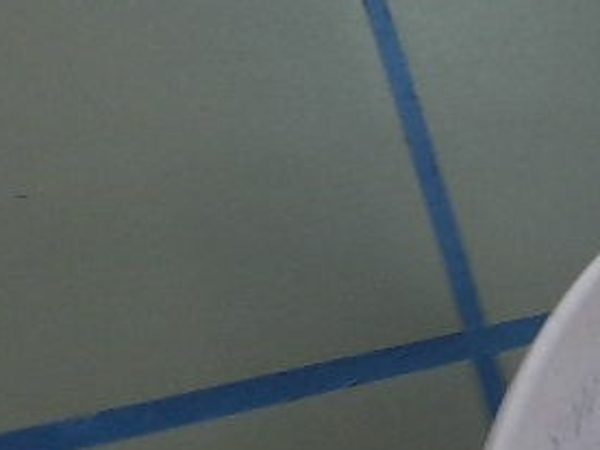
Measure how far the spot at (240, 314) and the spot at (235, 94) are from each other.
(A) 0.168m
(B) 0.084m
(B) 0.084m
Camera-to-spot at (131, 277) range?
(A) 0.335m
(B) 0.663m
(A) 0.335m
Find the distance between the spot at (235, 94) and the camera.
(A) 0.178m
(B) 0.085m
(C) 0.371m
(C) 0.371m
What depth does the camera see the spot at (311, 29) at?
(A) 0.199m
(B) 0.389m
(B) 0.389m
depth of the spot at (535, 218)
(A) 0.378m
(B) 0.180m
(A) 0.378m
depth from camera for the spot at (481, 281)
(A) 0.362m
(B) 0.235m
(A) 0.362m
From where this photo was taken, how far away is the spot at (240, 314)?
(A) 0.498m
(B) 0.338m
(B) 0.338m
